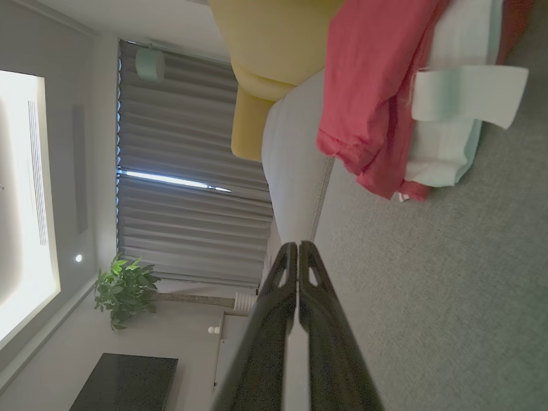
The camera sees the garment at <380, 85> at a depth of 6.4 in.
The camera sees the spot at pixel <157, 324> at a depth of 127.0 in.
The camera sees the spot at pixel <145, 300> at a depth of 133.6 in.
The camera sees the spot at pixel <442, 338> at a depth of 5.5 in.
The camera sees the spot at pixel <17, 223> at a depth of 97.0 in.
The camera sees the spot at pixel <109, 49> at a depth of 128.5 in.
